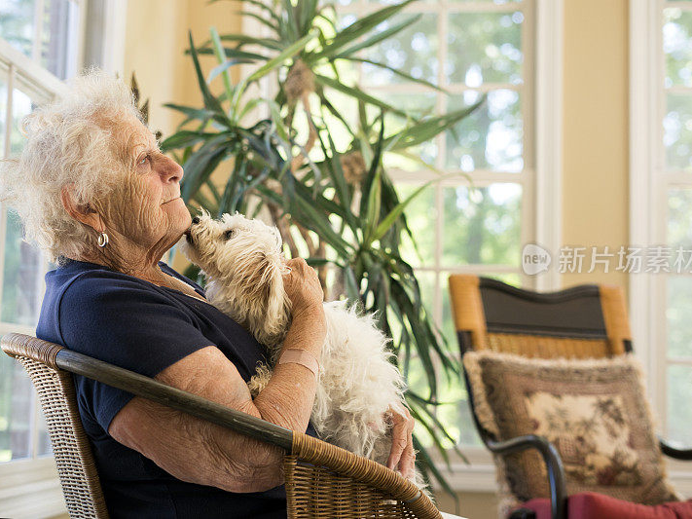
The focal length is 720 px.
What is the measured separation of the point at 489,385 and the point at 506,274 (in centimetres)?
104

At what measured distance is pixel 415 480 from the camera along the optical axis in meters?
1.44

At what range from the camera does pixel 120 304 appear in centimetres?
105

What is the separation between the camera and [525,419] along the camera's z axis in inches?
100

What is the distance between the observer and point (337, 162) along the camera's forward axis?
2.31 metres

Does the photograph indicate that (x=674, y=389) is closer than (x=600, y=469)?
No

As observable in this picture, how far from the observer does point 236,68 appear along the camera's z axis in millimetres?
3512

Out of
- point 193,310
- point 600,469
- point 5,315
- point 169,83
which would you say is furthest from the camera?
point 169,83

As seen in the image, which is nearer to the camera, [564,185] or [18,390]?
[18,390]

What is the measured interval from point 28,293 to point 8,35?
0.78m

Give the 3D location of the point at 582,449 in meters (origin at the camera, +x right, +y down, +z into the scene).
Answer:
(0.84, 0.67, 2.56)

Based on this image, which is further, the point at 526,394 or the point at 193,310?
the point at 526,394

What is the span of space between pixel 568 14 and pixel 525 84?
386 millimetres

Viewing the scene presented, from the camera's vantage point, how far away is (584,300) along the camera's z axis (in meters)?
2.96

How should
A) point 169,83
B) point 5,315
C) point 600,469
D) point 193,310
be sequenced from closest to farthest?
point 193,310
point 5,315
point 600,469
point 169,83

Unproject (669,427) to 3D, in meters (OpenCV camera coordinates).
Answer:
(1.52, 0.79, 3.40)

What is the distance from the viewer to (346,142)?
3615 mm

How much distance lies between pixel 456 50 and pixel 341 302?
8.34 feet

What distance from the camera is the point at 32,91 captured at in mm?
2251

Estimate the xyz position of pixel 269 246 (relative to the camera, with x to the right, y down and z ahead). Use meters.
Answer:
(-0.13, -0.02, 1.22)

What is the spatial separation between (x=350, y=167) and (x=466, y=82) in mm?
1384

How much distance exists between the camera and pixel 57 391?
1.14m

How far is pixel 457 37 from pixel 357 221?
1.72 m
